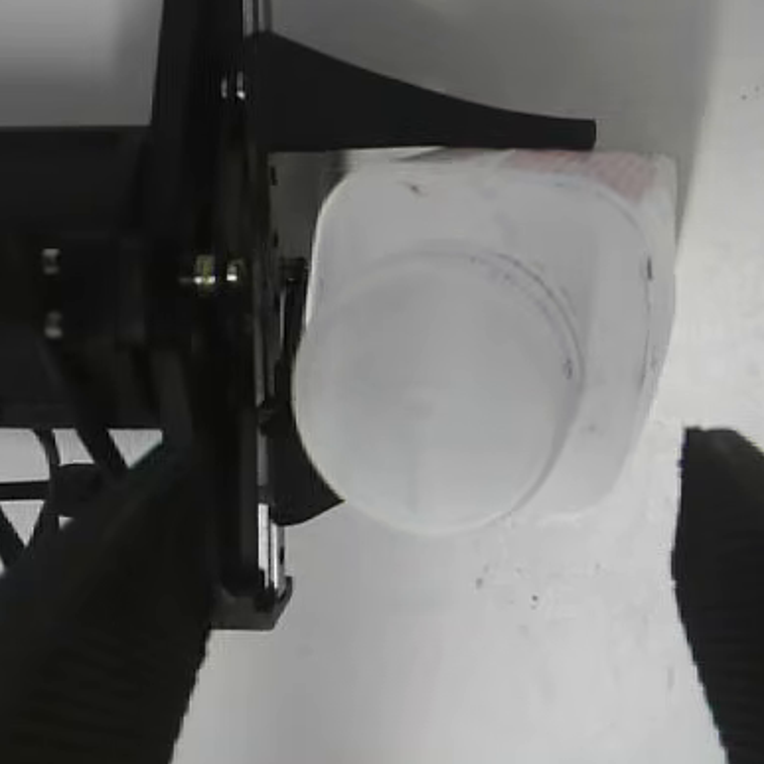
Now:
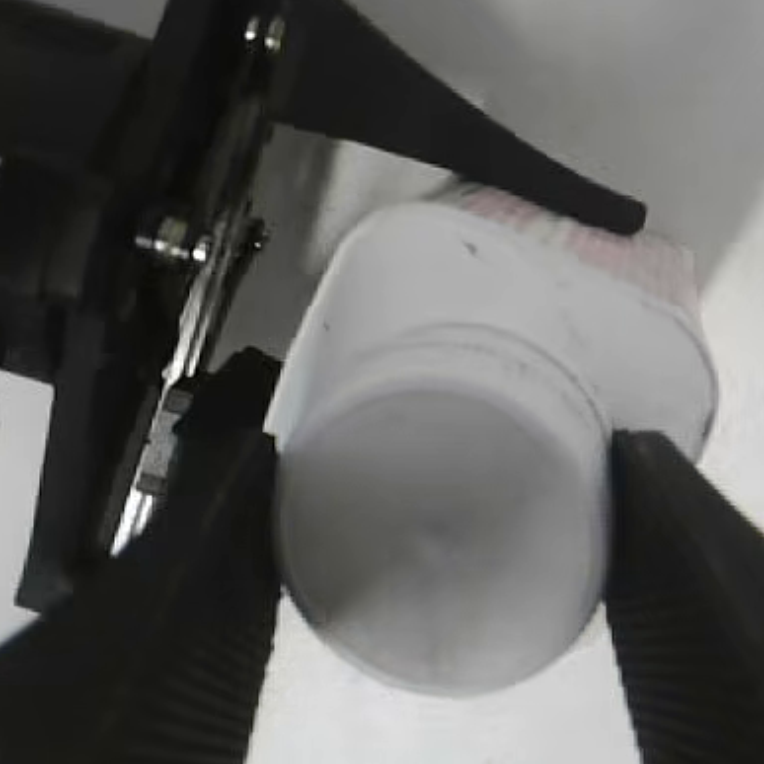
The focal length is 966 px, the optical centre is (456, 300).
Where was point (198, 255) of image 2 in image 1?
[231, 278]
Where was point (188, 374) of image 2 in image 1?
[269, 396]
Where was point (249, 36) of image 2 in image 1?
[224, 95]
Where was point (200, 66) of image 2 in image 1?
[189, 131]
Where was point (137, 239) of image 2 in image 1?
[180, 280]
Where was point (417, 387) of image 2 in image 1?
[384, 286]
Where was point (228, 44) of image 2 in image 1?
[208, 107]
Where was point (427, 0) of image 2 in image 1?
[374, 25]
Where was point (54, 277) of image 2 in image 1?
[125, 327]
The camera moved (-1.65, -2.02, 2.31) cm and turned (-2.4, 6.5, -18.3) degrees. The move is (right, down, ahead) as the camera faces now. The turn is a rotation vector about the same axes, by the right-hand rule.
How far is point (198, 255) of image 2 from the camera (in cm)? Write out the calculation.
Same point in image 1: (231, 278)
Lens distortion: small
Without the rotation = (231, 278) rotated by (2.4, -6.5, 18.3) degrees = (138, 147)
Shift in y = 147 - 255 = -108 px
Pixels from centre = 147 - 300 = -153 px
Depth = (focal length * move down - pixels from centre * move ahead) / shift = (966 * (-2.02) - (-153) * 2.31) / (-108) = (-1951.32 - (-353.43)) / (-108) = -1597.89 / (-108) = 14.8 cm
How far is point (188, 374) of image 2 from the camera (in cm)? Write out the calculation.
Same point in image 1: (269, 396)
Lens distortion: small
Without the rotation = (269, 396) rotated by (2.4, -6.5, 18.3) degrees = (139, 275)
Shift in y = 275 - 374 = -99 px
Pixels from centre = 275 - 300 = -25 px
Depth = (focal length * move down - pixels from centre * move ahead) / shift = (966 * (-2.02) - (-25) * 2.31) / (-99) = (-1951.32 - (-57.75)) / (-99) = -1893.57 / (-99) = 19.1 cm
